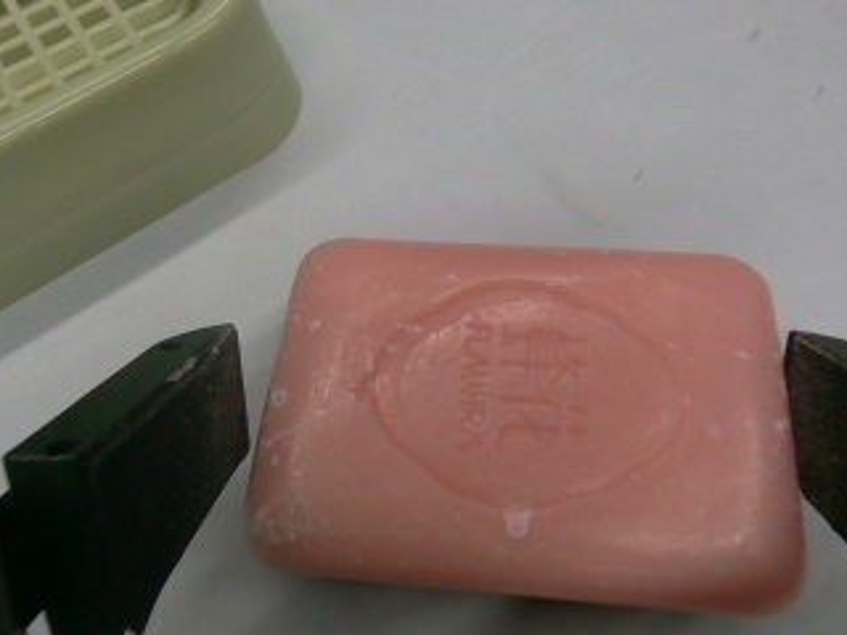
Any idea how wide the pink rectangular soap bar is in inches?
Close to 2.7 inches.
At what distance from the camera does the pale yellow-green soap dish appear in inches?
The depth is 4.1 inches.
